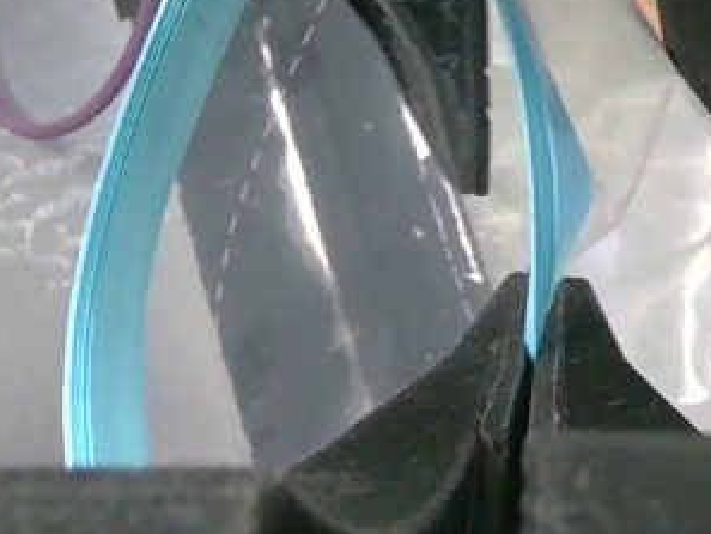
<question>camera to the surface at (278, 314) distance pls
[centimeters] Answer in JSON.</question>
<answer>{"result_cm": 47.2}</answer>
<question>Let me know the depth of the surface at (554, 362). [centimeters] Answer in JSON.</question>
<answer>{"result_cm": 10.5}</answer>
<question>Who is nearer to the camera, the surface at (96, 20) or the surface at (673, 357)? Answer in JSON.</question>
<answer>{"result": "surface at (673, 357)"}</answer>
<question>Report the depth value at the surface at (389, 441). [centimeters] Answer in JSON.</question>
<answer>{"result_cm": 8.9}</answer>
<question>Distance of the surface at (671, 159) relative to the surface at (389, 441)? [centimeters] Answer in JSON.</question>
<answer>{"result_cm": 37.2}</answer>
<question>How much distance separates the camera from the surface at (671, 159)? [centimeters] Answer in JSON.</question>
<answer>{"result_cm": 43.1}</answer>
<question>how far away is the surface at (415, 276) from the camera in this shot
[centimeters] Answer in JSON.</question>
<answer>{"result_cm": 45.8}</answer>
